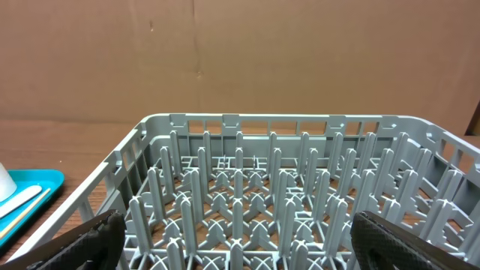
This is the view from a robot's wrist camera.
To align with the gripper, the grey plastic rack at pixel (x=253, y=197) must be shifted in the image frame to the left.
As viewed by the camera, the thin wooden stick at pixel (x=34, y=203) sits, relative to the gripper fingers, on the left.
